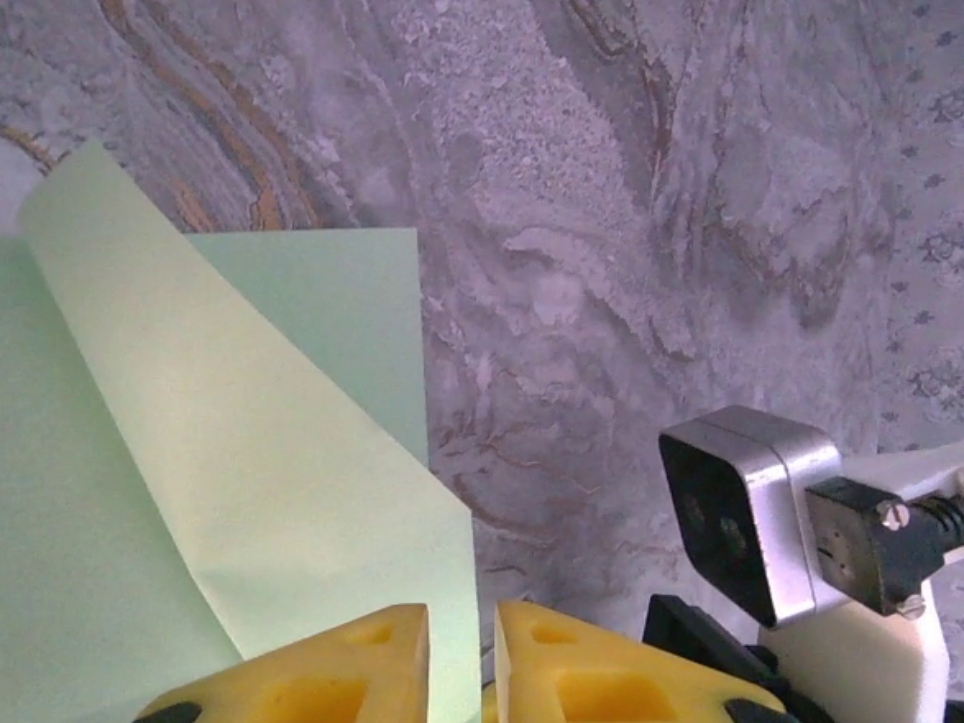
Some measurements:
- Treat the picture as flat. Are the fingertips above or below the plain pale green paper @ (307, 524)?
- The fingertips appear below the plain pale green paper @ (307, 524) in the picture.
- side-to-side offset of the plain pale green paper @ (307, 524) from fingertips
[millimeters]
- It comes to 26 millimeters to the left.
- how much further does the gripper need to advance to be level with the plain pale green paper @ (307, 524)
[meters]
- 0.023 meters along the approach axis.
